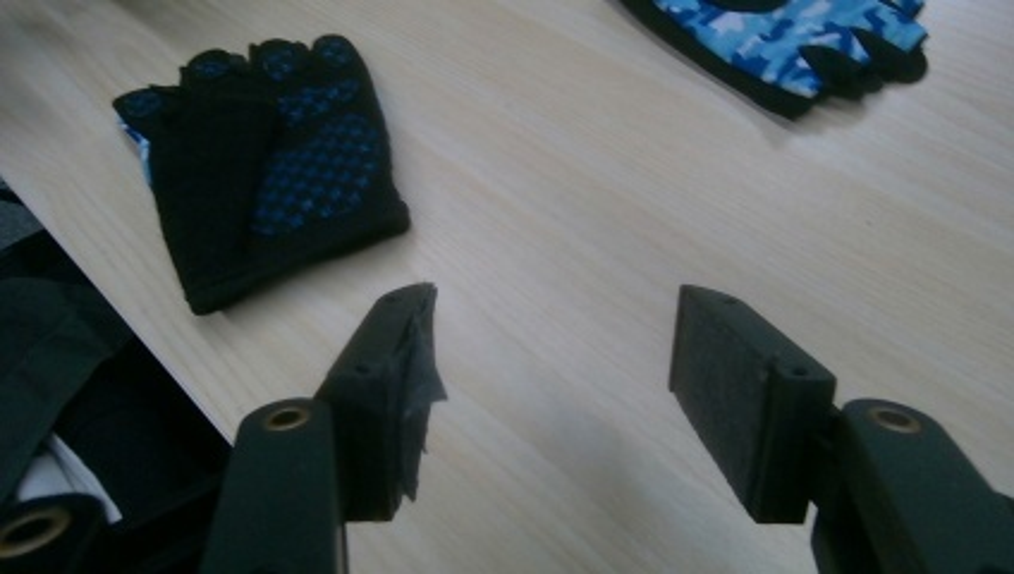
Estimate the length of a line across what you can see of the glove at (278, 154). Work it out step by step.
True size: about 7.8 cm
Edge pixels: (155, 201), (381, 116)
Size in the image = sqrt((381 - 155)^2 + (201 - 116)^2) = 241 px
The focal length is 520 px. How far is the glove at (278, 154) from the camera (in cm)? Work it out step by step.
Distance from the camera = focal length * true size / size in the image = 520 * 7.8 / 241 = 16.8 cm
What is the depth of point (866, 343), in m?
0.146
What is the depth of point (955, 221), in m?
0.165
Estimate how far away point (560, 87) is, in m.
0.202
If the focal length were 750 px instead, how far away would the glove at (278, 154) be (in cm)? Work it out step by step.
Distance from the camera = focal length * true size / size in the image = 750 * 7.8 / 241 = 24.3 cm
